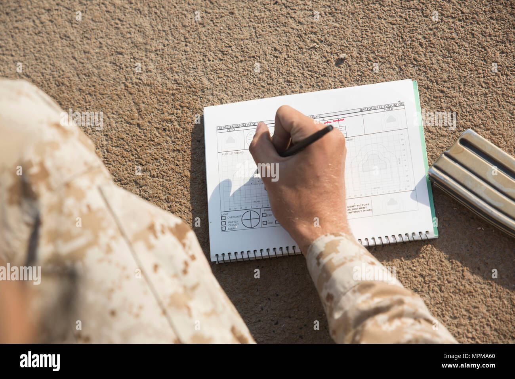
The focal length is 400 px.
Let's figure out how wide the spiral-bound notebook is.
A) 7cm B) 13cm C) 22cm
C
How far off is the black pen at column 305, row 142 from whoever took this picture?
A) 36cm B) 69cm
A
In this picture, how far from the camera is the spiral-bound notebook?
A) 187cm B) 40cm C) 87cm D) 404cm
B
